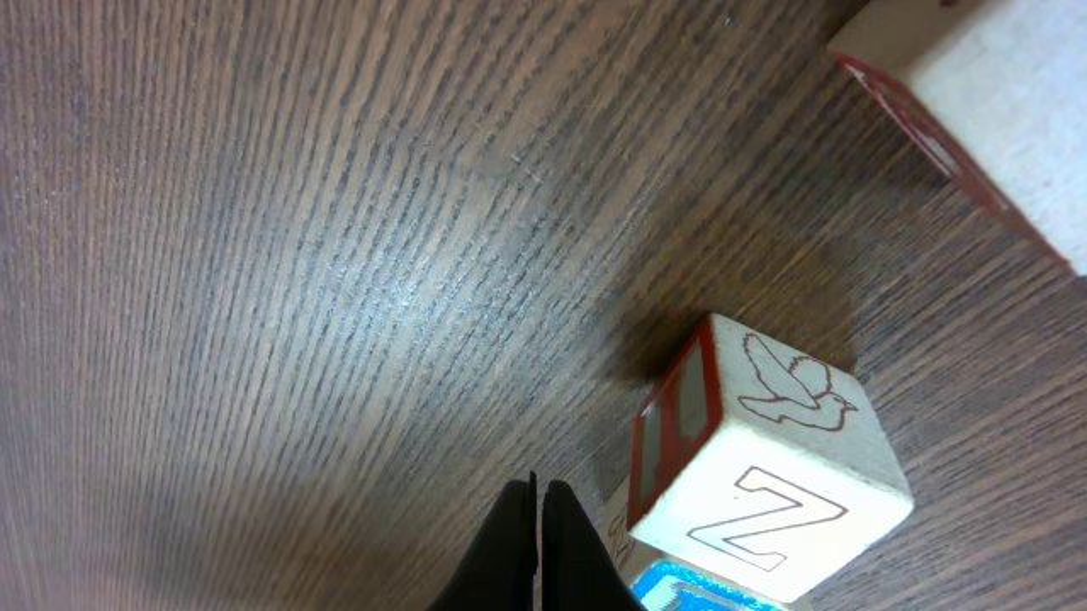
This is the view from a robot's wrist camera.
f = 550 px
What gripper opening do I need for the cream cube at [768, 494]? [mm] Looks like 44 mm.
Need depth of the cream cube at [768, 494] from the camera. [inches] That's 3.1 in.
